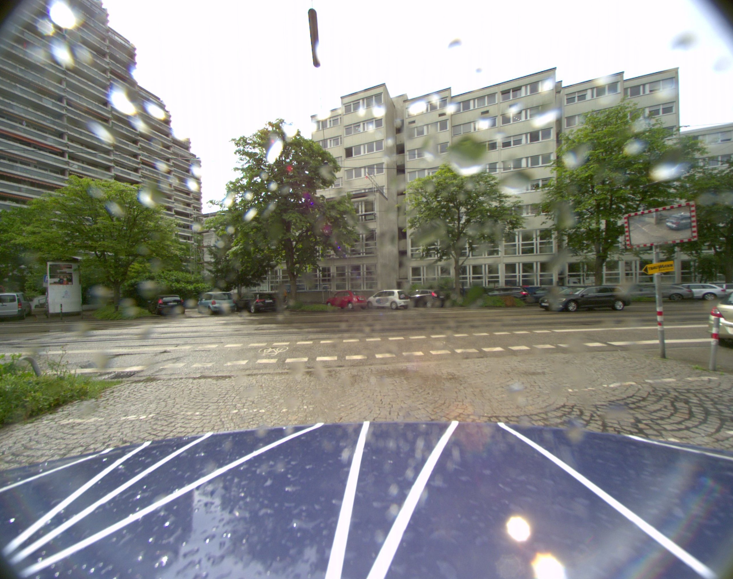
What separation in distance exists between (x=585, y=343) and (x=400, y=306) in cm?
1204

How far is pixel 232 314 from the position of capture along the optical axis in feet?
62.0

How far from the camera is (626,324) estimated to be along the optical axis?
10.6m

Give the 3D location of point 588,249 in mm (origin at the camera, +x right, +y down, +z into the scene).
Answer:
(21927, -3921, 25813)

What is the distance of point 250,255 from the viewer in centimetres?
1977

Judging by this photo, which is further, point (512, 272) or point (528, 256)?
point (512, 272)

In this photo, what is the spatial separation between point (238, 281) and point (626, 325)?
2583 cm

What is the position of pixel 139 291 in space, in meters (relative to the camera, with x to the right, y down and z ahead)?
(-20.47, 0.21, 23.73)

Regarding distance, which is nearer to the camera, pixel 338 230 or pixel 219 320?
pixel 219 320

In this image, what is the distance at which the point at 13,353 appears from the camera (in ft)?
26.8

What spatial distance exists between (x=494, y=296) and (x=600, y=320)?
8356 millimetres

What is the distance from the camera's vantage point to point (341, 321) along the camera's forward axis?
44.6ft

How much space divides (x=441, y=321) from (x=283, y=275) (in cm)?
2354

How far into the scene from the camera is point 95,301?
24.1 meters

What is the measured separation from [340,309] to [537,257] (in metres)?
24.2

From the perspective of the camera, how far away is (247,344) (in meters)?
8.53

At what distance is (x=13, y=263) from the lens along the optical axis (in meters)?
29.1

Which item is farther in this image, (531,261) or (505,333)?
(531,261)

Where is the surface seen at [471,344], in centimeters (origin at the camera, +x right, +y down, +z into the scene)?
(321, 166, 796)

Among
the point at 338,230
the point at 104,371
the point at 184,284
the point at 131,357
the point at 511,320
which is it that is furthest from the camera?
the point at 184,284

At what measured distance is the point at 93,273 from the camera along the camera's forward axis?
22.5 metres

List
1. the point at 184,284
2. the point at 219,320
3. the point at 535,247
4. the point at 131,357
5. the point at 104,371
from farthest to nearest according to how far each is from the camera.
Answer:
the point at 535,247 → the point at 184,284 → the point at 219,320 → the point at 131,357 → the point at 104,371

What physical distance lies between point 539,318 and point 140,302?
30.8 metres
